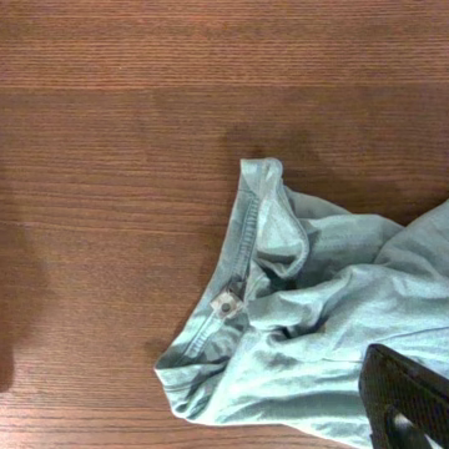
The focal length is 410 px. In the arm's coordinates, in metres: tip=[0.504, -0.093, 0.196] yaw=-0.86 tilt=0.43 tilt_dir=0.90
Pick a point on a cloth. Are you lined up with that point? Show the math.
Cloth: pixel (337, 281)
Going straight down, the gripper lands at: (191, 260)
Error right in the picture: about 0.092 m
Error up in the picture: about -0.007 m
Picture right, in the arm's axes = (cos(yaw), sin(yaw)) = (cos(-0.86), sin(-0.86)) = (0.652, -0.758)
Picture up, in the arm's axes = (-sin(yaw), cos(yaw)) = (0.758, 0.652)
Move = error right * picture right + error up * picture up = 0.092 * (0.652, -0.758) + (-0.007) * (0.758, 0.652) = (0.055, -0.074) m
New position = tip + move = (0.504, -0.093) + (0.055, -0.074) = (0.559, -0.167) m
Distance to move = sqrt(0.055^2 + (-0.074)^2) = 0.092 m
Lined up (within 0.02 m)? 0.092 >= 0.02, so no
